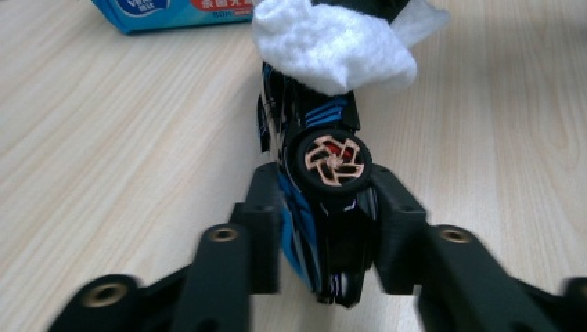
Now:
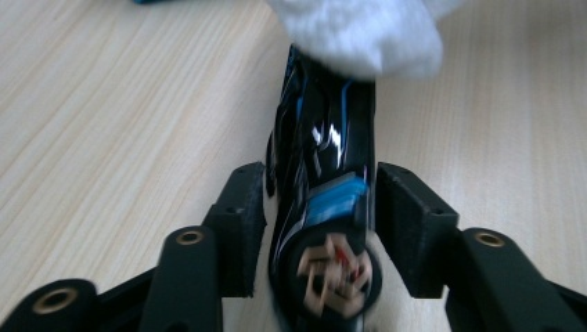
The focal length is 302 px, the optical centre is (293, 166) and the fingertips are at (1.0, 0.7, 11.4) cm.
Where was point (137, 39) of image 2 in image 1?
[121, 66]
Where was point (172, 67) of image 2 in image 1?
[153, 93]
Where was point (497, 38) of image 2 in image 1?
[463, 78]
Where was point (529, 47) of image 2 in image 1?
[491, 88]
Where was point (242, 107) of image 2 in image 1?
[220, 134]
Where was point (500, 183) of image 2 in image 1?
[469, 213]
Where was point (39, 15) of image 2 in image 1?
[24, 40]
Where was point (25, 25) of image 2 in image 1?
[8, 48]
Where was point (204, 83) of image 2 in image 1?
[183, 110]
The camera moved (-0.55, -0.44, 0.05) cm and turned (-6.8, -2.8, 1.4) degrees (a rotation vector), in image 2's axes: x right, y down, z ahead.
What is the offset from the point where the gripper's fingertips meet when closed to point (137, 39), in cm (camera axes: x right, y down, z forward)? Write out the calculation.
Match in image 1: (121, 66)
Lens distortion: small
Corrected for the turn = (121, 66) rotated by (6.8, 2.8, -1.4) degrees = (130, 32)
Shift in x = 130 - 137 = -7 px, too small to triangulate
Estimated depth ≈ 20.4 cm
Right of the camera ≈ -10.7 cm
Down from the camera ≈ -8.7 cm
Offset = (right, down, depth) - fingertips = (-10.7, -8.7, 20.4) - (1.0, 0.7, 11.4) = (-11.7, -9.4, 9.0) cm
Between the fingers? no
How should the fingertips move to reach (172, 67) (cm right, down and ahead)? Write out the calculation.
Match in image 1: (153, 93)
Lens distortion: small
Corrected for the turn = (153, 93) rotated by (6.8, 2.8, -1.4) degrees = (164, 59)
Shift in x = 164 - 172 = -8 px, too small to triangulate
Estimated depth ≈ 19.0 cm
Right of the camera = (x - centre x) · depth / focal length = (172 - 293) · 19.0 / 302 = -7.6 cm
Down from the camera = (y - centre y) · depth / focal length = (67 - 166) · 19.0 / 302 = -6.2 cm
Offset = (right, down, depth) - fingertips = (-7.6, -6.2, 19.0) - (1.0, 0.7, 11.4) = (-8.6, -6.9, 7.6) cm
Between the fingers? no
